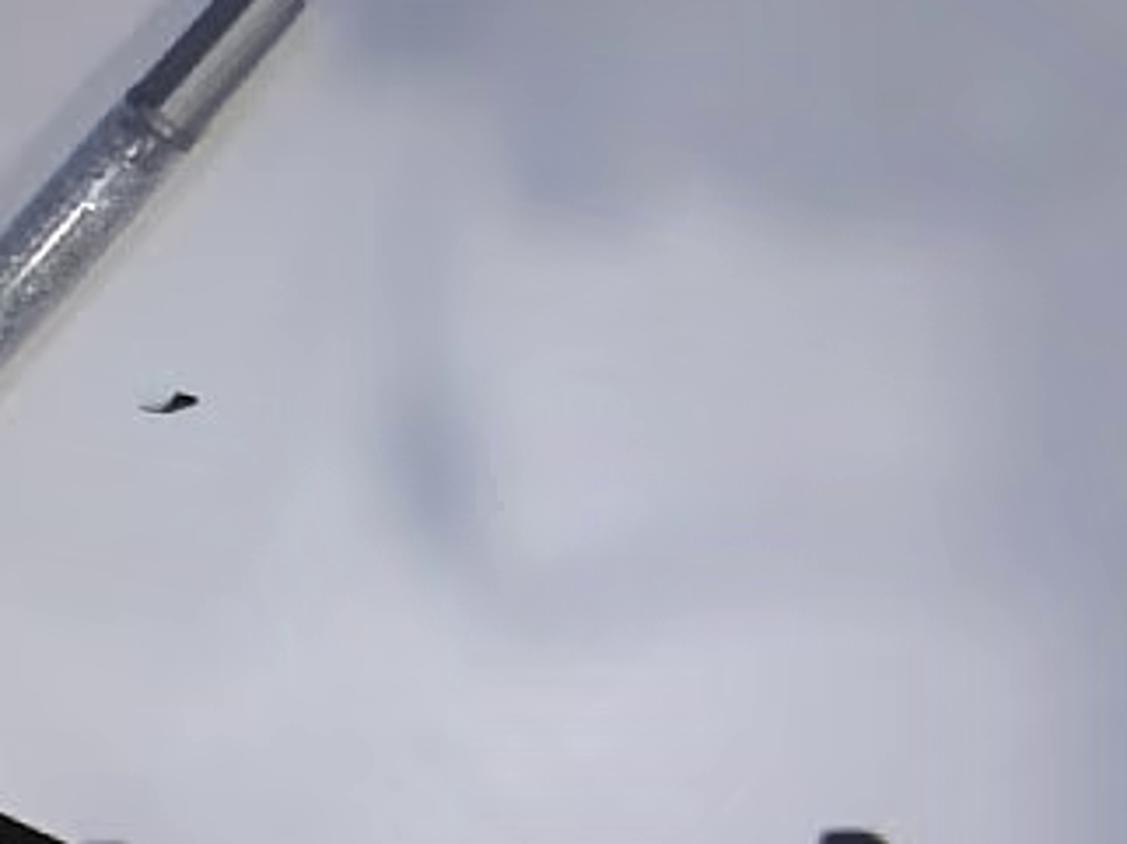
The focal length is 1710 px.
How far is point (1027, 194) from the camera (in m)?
0.287
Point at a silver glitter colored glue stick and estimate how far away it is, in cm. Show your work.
Pixel: (106, 180)
Edges: (11, 219), (80, 279)
Size in the image = sqrt((80 - 11)^2 + (279 - 219)^2) = 91 px
Actual size: about 1.5 cm
Distance from the camera = focal length * actual size / size in the image = 1710 * 1.5 / 91 = 28.2 cm
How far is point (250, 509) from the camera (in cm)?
31.2
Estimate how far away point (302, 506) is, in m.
0.311
